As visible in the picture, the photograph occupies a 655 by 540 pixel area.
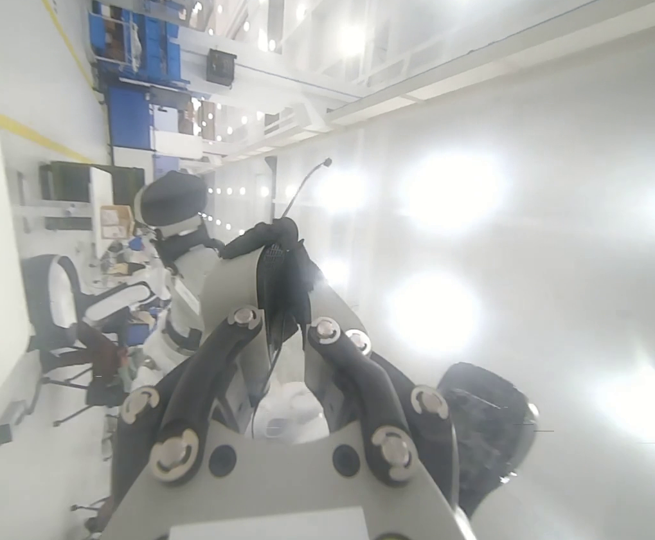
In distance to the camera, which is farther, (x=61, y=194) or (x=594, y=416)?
(x=594, y=416)

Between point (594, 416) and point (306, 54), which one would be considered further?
point (306, 54)

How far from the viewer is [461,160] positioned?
4.25 meters

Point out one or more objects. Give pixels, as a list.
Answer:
- tie [293,200]

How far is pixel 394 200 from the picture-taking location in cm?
494.6

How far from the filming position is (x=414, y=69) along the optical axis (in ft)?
14.71

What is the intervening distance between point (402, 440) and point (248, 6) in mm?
7710

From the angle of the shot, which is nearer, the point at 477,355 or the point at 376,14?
the point at 477,355

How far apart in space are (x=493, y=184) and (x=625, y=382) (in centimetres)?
247.1

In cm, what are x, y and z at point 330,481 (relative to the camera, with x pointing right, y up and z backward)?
(0.0, -5.3, -7.5)

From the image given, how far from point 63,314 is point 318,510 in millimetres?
2737

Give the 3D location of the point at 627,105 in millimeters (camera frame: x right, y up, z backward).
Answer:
(2981, 1680, -3238)

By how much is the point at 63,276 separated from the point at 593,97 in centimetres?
539.3

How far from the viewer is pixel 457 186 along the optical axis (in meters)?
4.29

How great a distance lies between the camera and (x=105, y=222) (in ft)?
5.85

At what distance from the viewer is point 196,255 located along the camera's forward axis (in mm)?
237

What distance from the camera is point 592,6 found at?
10.459ft

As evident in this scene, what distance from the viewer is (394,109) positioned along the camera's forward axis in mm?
4969
